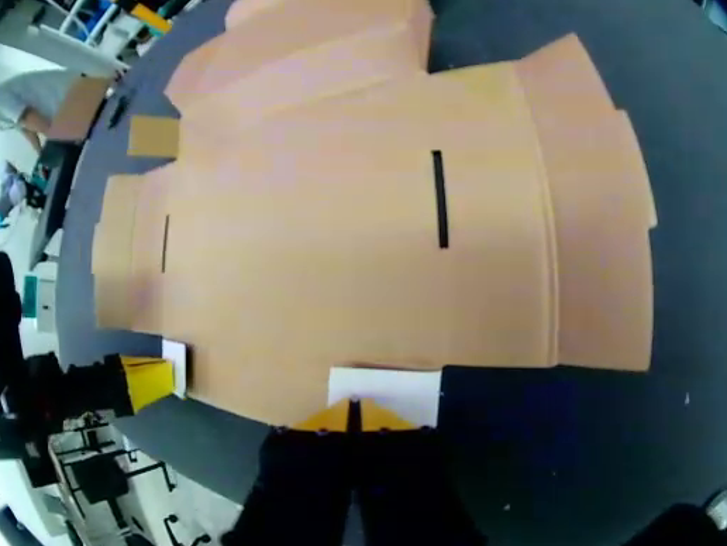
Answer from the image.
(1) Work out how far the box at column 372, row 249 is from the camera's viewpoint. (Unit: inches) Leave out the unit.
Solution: 4.9
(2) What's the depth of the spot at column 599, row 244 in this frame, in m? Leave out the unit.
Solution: 0.090
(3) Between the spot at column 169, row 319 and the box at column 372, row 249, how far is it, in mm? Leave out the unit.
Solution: 150
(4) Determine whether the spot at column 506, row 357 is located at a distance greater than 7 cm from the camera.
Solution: Yes
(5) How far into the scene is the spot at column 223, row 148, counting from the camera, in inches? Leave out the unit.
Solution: 6.8
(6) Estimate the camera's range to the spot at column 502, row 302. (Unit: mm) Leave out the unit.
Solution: 103
